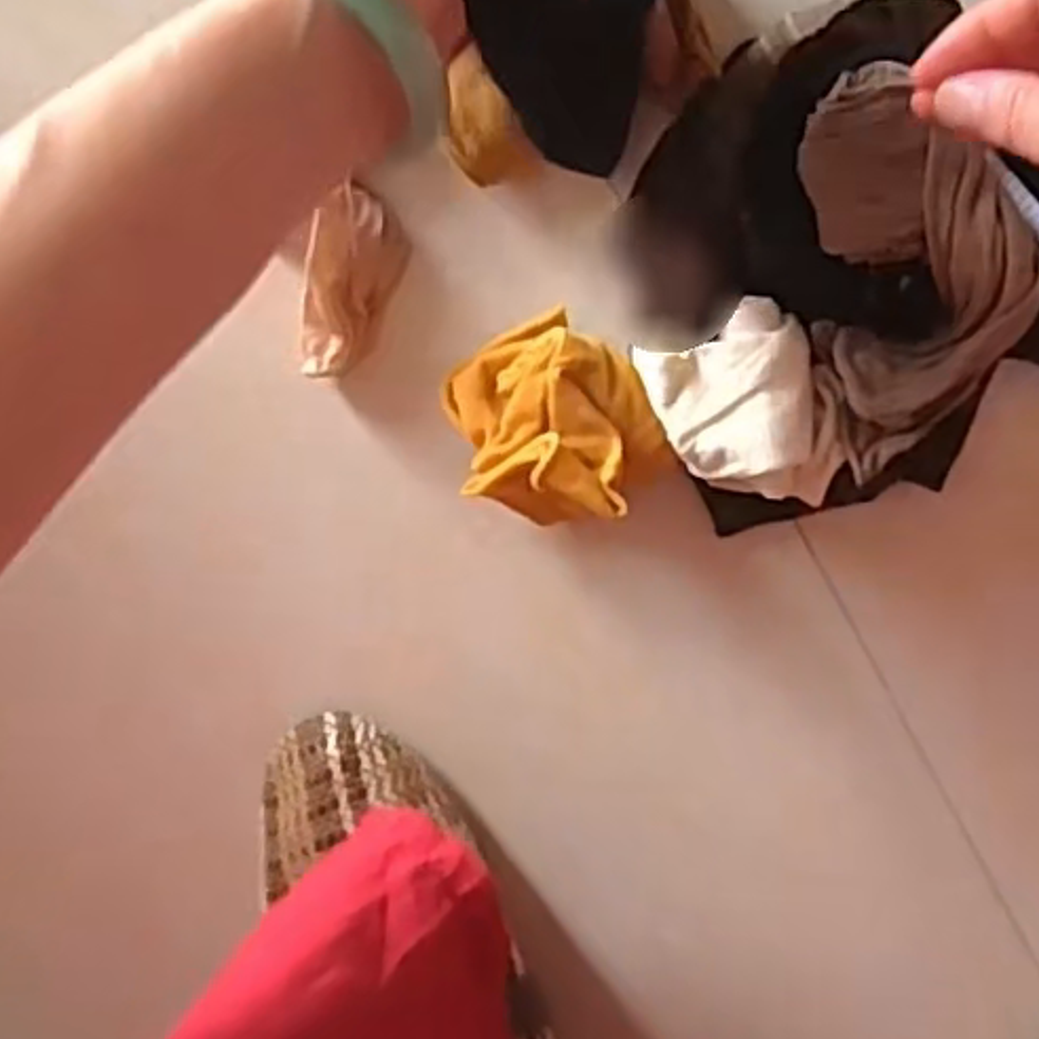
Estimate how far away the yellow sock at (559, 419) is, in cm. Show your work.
Opposite edges: (516, 328), (605, 521)
Actual span ~ 7.8 cm
Apparent span = sqrt((605 - 516)**2 + (521 - 328)**2) = 213 px
Focal length ~ 1210 px
Distance from the camera = focal length * actual span / apparent span = 1210 * 7.8 / 213 = 44.3 cm
